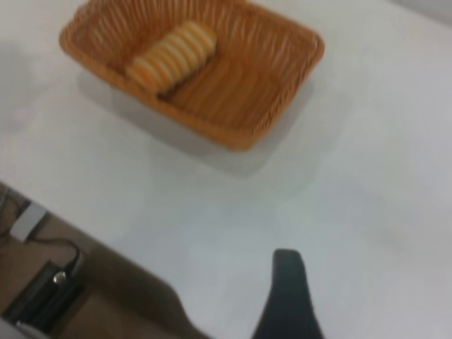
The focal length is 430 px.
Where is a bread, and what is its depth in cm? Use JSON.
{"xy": [172, 54], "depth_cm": 57.0}
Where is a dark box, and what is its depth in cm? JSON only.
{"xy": [42, 291], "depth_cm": 122.4}
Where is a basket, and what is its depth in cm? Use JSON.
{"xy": [236, 136], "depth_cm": 47.0}
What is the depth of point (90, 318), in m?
1.296
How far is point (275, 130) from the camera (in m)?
0.585
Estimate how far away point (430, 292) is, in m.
0.495
